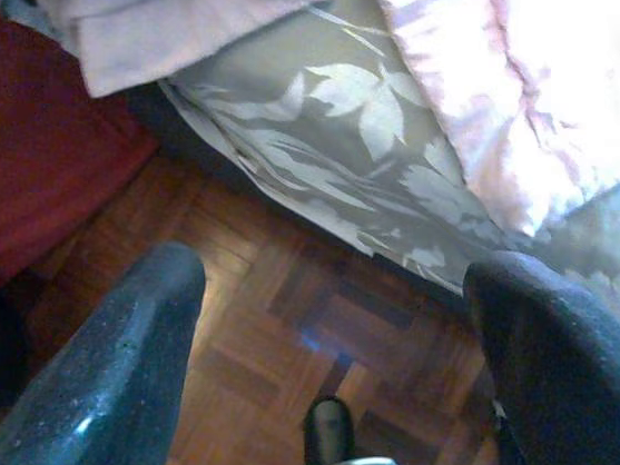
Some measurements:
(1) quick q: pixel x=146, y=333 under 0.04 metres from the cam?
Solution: no
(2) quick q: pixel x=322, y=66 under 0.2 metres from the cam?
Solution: no
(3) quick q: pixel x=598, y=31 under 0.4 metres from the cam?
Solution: yes
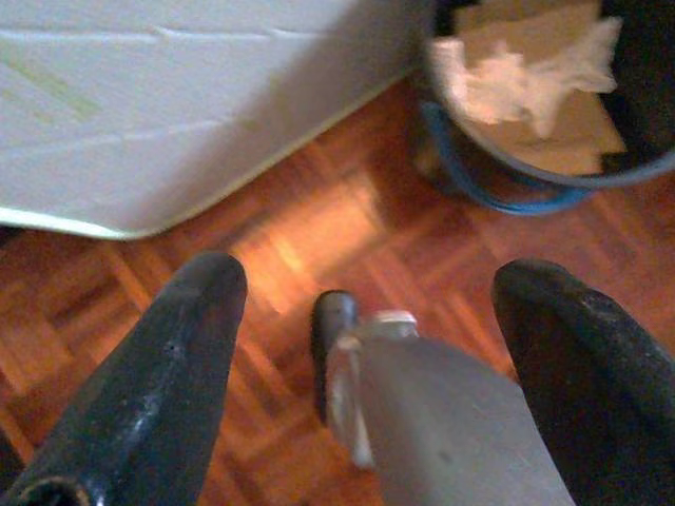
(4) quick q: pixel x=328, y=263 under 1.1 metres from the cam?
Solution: yes
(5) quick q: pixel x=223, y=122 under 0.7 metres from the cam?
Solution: yes
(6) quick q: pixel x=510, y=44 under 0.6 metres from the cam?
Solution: yes
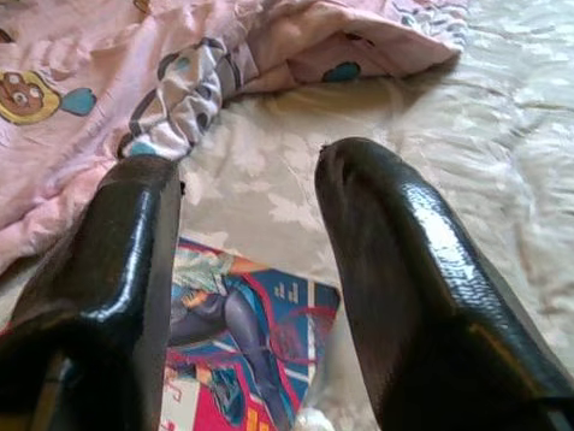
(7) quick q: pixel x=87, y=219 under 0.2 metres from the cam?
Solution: yes
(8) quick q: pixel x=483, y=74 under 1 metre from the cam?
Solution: yes
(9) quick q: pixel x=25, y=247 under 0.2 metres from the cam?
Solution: no
